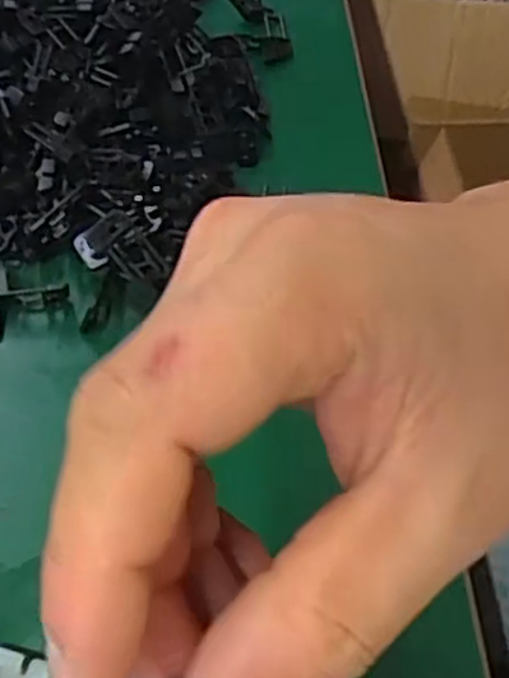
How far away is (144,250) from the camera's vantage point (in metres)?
0.35

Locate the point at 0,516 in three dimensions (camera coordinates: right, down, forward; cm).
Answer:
(-9.2, 6.4, 30.1)

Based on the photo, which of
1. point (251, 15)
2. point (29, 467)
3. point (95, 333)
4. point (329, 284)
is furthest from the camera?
point (251, 15)

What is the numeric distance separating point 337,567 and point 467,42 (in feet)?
3.28

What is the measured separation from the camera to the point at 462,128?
36.56 inches

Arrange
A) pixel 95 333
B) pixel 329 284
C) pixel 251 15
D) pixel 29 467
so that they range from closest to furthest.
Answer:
1. pixel 329 284
2. pixel 29 467
3. pixel 95 333
4. pixel 251 15

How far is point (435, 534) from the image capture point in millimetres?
161

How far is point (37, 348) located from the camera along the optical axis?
0.34 metres

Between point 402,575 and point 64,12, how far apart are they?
378 millimetres

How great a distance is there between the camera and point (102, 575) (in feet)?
0.43

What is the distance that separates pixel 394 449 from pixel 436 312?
0.03 metres

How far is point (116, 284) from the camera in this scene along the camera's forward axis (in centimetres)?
36.0

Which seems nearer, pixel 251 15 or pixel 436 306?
pixel 436 306

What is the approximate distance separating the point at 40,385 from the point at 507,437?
0.21 metres

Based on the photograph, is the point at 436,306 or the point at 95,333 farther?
the point at 95,333

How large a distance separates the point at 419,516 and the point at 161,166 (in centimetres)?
27.2

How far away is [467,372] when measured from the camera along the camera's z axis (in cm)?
16.2

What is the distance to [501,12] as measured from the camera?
103.9 cm

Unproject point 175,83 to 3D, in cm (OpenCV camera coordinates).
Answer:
(-4.1, -13.4, 43.1)

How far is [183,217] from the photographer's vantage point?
37.2 centimetres

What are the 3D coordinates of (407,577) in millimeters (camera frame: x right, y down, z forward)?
(27, 43, 158)

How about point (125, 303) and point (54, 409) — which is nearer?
point (54, 409)

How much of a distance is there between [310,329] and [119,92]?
30.5 cm
